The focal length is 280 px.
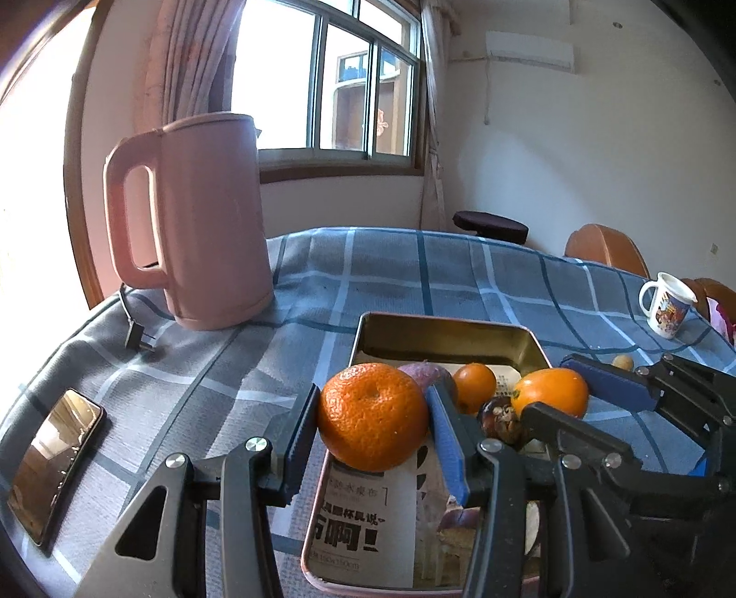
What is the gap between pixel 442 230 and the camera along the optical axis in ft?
7.91

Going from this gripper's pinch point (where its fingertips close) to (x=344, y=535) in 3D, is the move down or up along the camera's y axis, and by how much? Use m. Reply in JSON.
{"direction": "down", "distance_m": 0.077}

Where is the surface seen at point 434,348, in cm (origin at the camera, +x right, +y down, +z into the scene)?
(5.7, 2.8, 24.4)

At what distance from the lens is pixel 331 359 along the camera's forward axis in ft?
0.79

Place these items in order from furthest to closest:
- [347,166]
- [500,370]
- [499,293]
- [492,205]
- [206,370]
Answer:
[492,205] > [347,166] > [499,293] > [500,370] > [206,370]

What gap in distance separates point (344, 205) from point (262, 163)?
1.919 ft

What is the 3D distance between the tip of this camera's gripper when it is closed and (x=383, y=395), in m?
0.03

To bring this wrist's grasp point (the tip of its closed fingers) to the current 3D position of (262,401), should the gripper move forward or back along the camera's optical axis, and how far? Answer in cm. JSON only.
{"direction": "forward", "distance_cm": 6.3}

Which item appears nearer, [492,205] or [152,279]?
[152,279]

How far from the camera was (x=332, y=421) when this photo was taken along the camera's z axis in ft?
0.32

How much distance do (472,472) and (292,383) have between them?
172mm

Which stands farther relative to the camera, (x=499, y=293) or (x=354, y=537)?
(x=499, y=293)

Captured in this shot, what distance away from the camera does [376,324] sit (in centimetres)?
23.3

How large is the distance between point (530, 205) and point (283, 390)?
257.9 cm

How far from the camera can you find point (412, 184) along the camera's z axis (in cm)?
211.4

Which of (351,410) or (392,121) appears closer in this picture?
(351,410)

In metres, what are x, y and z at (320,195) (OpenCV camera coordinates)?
(-0.252, -0.619, 1.331)

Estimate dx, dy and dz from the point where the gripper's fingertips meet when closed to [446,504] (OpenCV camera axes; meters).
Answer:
(0.045, 0.074, 0.003)

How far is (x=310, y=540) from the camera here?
0.09 m

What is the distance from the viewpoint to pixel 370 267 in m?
0.37

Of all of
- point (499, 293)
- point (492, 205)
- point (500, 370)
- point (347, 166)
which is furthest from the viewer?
point (492, 205)

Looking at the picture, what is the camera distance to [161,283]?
0.785ft

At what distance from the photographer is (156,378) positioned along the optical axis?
0.20 meters

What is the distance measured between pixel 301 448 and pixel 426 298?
284mm

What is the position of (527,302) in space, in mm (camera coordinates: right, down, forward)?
(216, -20, 346)

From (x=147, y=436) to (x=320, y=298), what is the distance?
0.24m

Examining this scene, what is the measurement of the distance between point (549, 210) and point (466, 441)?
2614 mm
